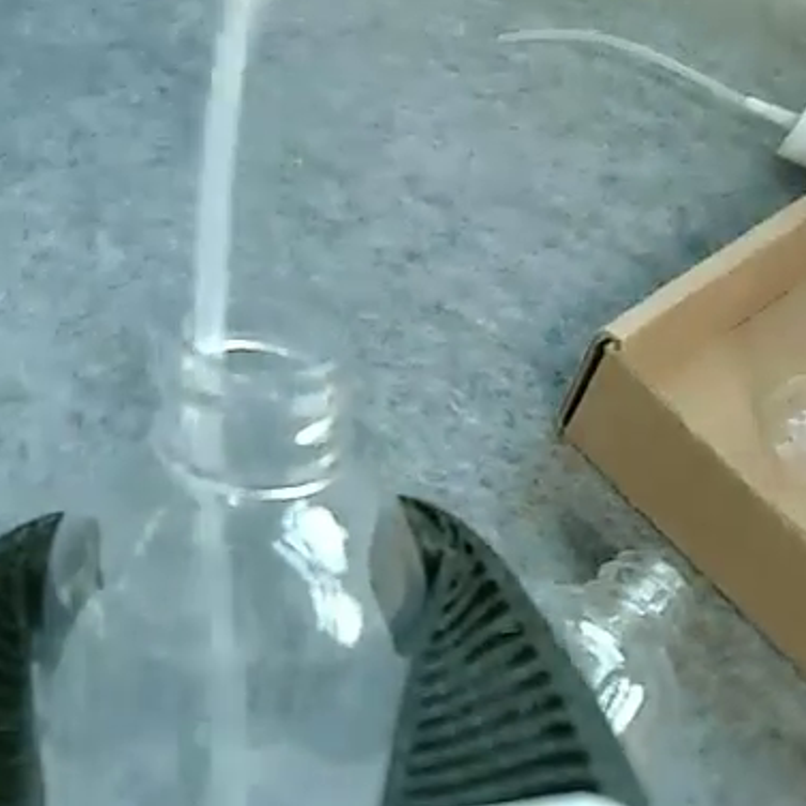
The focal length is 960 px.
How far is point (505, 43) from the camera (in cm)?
35.8
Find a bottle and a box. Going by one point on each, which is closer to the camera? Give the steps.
Bottle: at (234, 580), depth ≈ 11.7 cm
Box: at (670, 409), depth ≈ 21.3 cm
Comparison: 11.7 < 21.3
Closer: bottle
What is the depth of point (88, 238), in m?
0.292
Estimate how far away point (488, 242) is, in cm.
29.6
